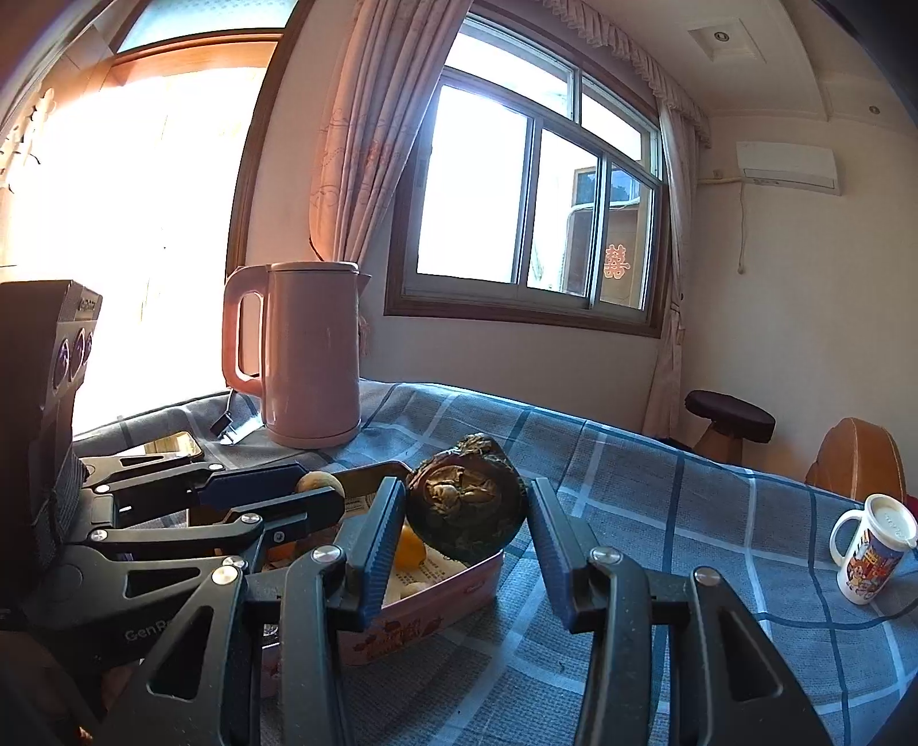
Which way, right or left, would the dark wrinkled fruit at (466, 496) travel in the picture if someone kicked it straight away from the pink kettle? right
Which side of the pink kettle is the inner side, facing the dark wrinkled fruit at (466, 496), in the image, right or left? right
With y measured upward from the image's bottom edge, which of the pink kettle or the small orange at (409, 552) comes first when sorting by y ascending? the small orange
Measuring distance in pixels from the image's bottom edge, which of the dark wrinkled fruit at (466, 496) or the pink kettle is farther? the pink kettle
